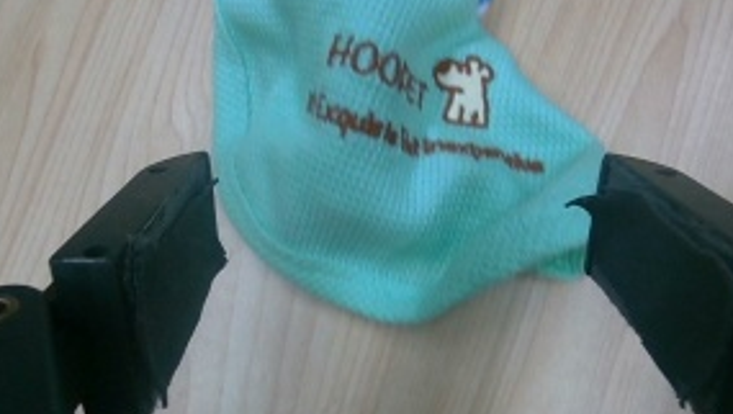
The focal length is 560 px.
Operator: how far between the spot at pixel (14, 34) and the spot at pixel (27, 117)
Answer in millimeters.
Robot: about 39 mm
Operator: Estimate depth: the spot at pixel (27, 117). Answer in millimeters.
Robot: about 222 mm
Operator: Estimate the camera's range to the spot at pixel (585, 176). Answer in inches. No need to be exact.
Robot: about 7 in
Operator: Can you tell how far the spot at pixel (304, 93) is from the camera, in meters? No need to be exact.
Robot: about 0.17 m
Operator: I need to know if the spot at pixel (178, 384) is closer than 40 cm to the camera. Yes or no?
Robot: yes
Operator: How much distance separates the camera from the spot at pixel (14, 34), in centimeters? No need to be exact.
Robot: about 23 cm
